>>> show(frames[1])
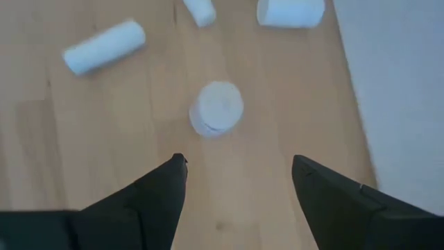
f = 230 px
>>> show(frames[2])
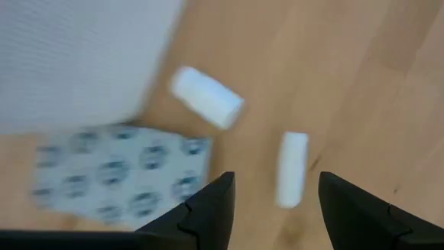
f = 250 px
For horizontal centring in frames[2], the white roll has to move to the left.
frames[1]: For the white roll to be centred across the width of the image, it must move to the right.
